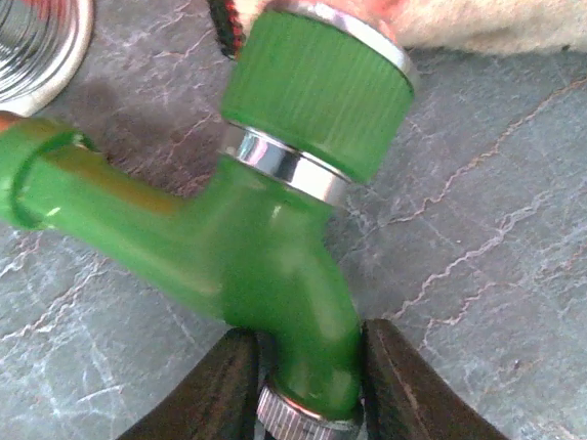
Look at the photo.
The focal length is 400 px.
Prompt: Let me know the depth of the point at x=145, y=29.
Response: Maybe 0.11 m.

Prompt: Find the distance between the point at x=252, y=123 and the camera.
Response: Somewhere near 0.07 m.

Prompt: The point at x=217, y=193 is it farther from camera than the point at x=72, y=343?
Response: No.

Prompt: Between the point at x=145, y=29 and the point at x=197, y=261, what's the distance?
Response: I get 0.07 m.

